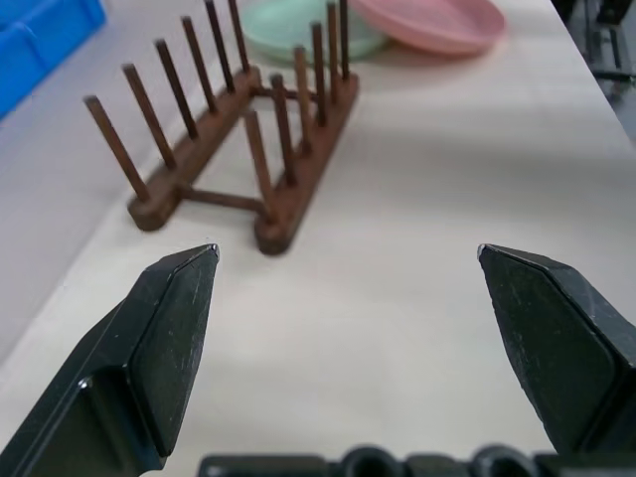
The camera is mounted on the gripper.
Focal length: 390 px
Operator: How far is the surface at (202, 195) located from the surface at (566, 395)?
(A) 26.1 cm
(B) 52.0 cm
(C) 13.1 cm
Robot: (A)
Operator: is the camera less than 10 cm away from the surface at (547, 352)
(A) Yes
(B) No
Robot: (A)
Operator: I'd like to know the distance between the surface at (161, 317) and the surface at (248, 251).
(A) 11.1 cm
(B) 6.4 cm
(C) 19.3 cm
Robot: (C)
